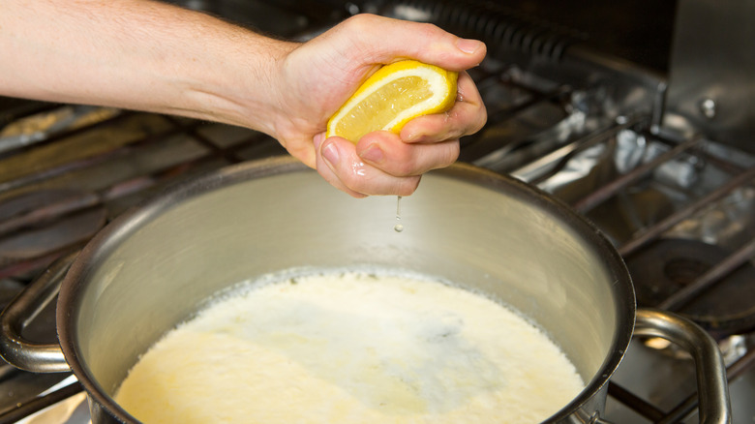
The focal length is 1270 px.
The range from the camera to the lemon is 0.635 meters.
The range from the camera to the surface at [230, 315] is 0.764 meters.
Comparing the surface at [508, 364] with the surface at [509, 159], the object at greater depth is the surface at [509, 159].
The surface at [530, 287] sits 0.742 meters from the camera.
